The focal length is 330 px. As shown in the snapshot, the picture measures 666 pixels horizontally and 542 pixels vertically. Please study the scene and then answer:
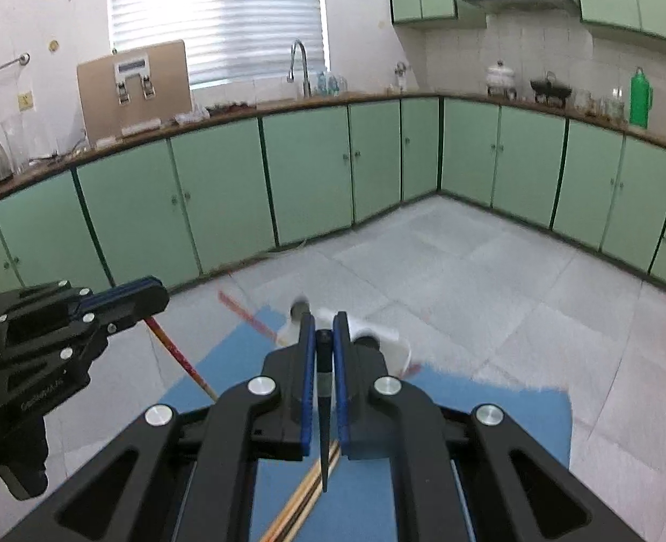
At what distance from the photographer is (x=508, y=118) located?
1.656 meters

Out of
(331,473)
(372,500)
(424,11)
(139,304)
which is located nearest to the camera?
(139,304)

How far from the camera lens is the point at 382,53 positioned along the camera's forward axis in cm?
215.8

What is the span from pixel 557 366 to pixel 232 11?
243.6 cm

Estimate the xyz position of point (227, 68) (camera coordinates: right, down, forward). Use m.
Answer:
(-0.628, -1.199, 1.627)

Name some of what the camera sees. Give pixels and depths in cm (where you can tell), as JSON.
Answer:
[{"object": "red chopstick", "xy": [182, 361]}, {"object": "black chopstick", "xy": [324, 406], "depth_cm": 11.9}]

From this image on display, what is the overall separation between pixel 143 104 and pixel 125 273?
0.795 meters

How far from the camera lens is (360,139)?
5.641ft

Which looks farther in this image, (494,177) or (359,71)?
(359,71)

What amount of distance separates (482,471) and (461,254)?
1747mm

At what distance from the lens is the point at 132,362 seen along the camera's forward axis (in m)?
1.122

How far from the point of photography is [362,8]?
6.174ft

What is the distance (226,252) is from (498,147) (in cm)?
175.7

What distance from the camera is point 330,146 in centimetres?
162.9

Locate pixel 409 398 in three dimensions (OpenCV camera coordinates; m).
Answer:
(0.019, 0.031, 0.075)

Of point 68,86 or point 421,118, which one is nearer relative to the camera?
point 68,86

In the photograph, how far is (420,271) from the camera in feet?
5.160

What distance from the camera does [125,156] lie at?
3.580 feet
